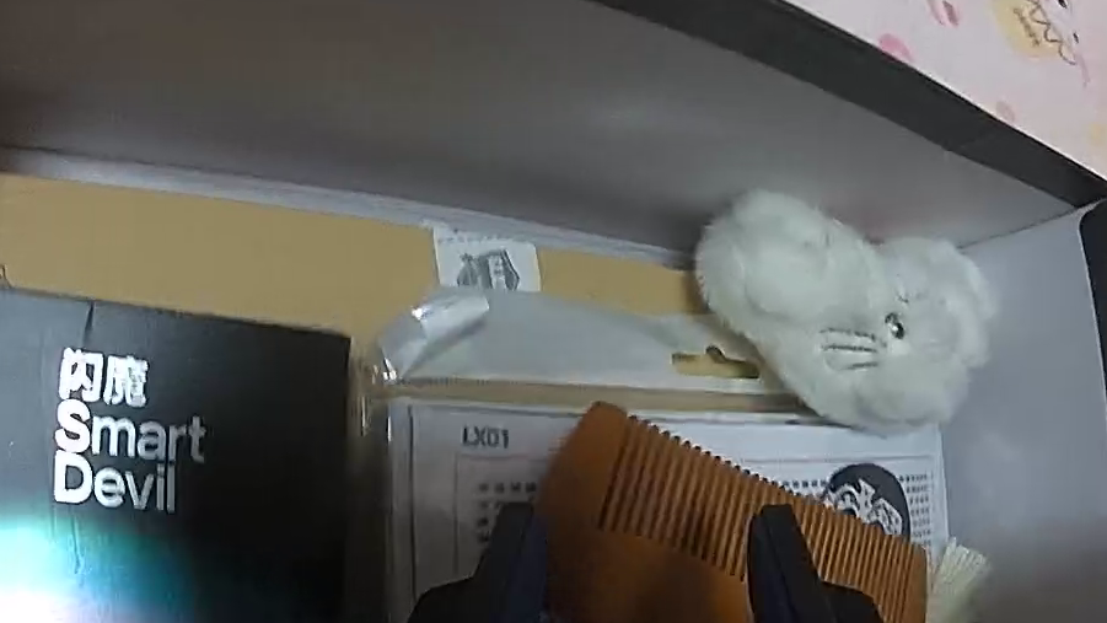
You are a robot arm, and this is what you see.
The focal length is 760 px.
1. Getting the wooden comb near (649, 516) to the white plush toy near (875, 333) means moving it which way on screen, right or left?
Right
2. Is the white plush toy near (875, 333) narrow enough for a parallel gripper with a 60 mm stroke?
Yes
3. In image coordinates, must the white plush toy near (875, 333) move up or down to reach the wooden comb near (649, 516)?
Down
